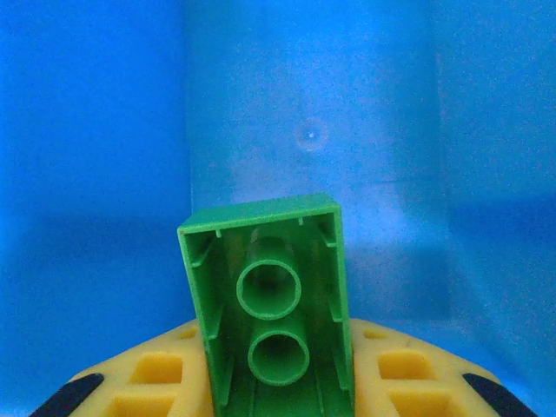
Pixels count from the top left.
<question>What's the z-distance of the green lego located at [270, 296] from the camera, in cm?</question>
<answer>The depth is 8.3 cm.</answer>
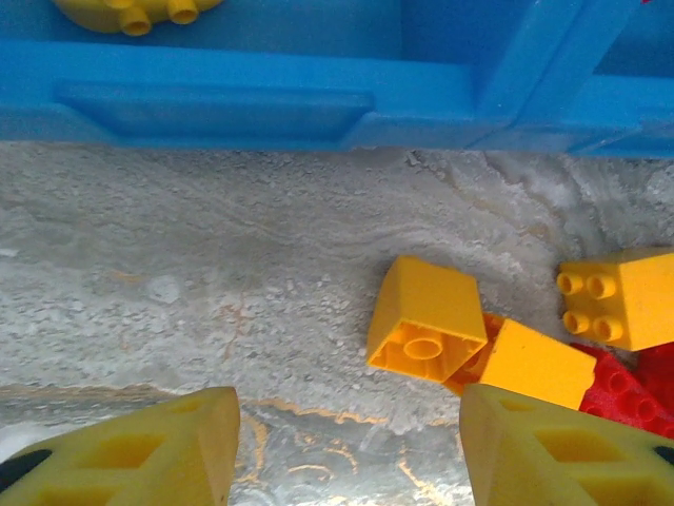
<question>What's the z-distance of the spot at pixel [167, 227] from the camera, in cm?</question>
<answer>The depth is 14.8 cm.</answer>
